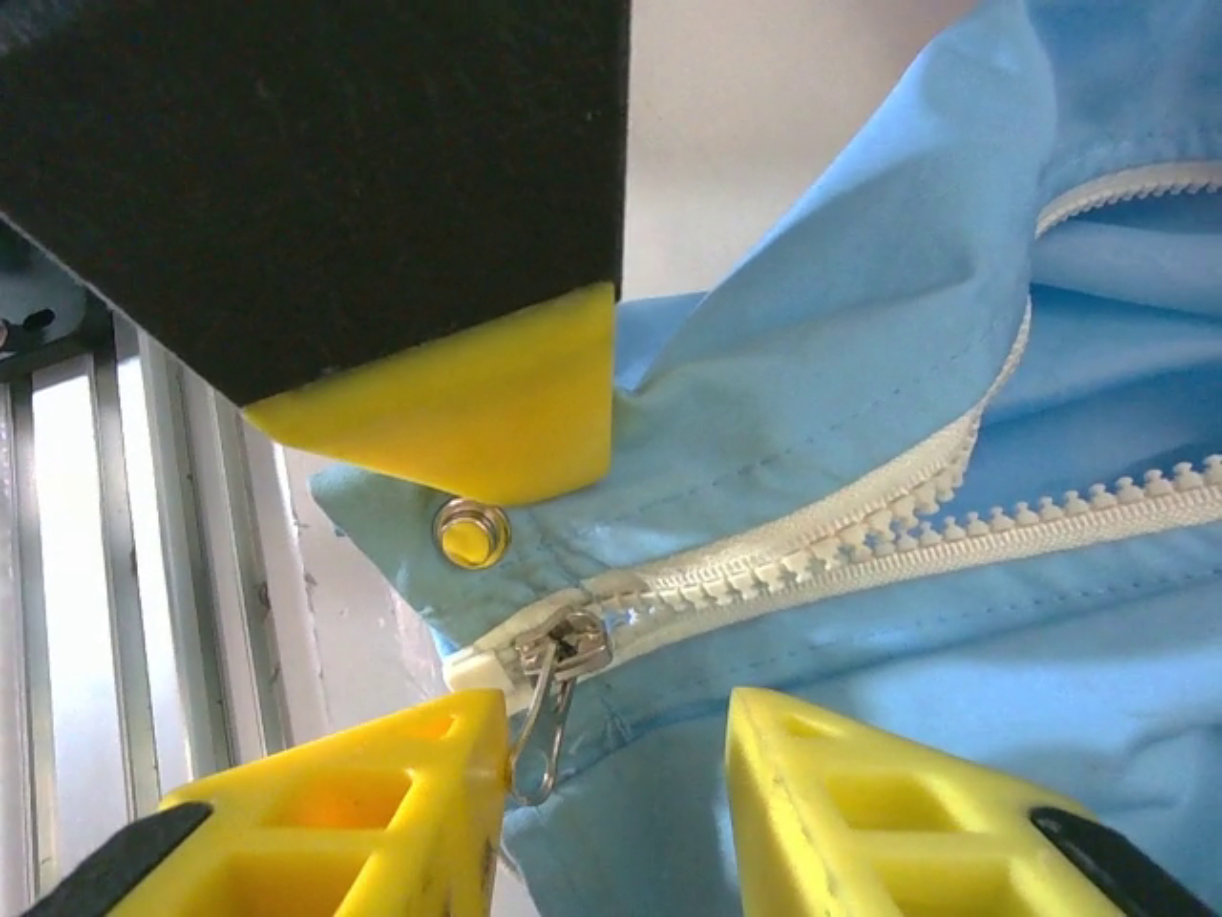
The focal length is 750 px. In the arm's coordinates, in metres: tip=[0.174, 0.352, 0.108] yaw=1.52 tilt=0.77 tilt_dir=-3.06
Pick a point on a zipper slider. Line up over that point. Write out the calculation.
Zipper slider: pixel (558, 658)
Where the gripper would land: (630, 721)
Gap right in the image ≈ -0.008 m
Gap up in the image ≈ 0.009 m
Image right, in the arm's axes = (cos(yaw), sin(yaw)) = (cos(1.52), sin(1.52)) = (0.051, 0.999)
Image up, in the arm's axes = (-sin(yaw), cos(yaw)) = (-0.999, 0.051)
Move = gap right * image right + gap up * image up = -0.008 * (0.051, 0.999) + 0.009 * (-0.999, 0.051) = (-0.009, -0.008) m
Target = tip + move = (0.174, 0.352) + (-0.009, -0.008) = (0.165, 0.344) m
Length of the move = sqrt((-0.009)^2 + (-0.008)^2) = 0.012 m
Lined up to begin with (within 0.02 m)? 0.012 < 0.02, so yes
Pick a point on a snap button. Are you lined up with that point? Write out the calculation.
Snap button: pixel (464, 533)
Where the gripper would land: (630, 721)
Gap right in the image ≈ -0.017 m
Gap up in the image ≈ 0.022 m
Image right, in the arm's axes = (cos(yaw), sin(yaw)) = (cos(1.52), sin(1.52)) = (0.051, 0.999)
Image up, in the arm's axes = (-sin(yaw), cos(yaw)) = (-0.999, 0.051)
Move = gap right * image right + gap up * image up = -0.017 * (0.051, 0.999) + 0.022 * (-0.999, 0.051) = (-0.023, -0.016) m
Target = tip + move = (0.174, 0.352) + (-0.023, -0.016) = (0.151, 0.336) m
Length of the move = sqrt((-0.023)^2 + (-0.016)^2) = 0.028 m
Lined up (within 0.02 m)? 0.028 >= 0.02, so no
